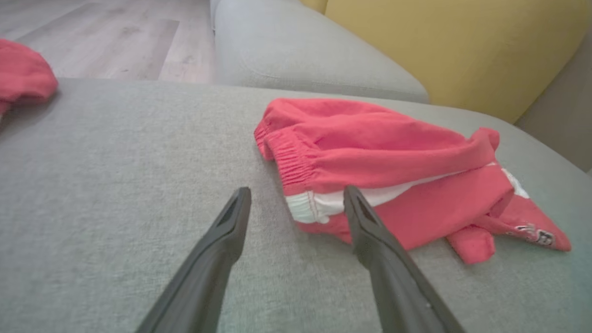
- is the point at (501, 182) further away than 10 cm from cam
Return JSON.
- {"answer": true}
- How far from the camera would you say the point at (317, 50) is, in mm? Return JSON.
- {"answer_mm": 608}
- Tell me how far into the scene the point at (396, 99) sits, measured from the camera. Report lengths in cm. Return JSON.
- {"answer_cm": 60.9}
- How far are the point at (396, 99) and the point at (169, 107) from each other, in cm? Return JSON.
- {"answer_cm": 54.9}
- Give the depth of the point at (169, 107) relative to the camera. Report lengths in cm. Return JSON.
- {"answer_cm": 24.3}
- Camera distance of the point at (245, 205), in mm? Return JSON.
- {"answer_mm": 96}
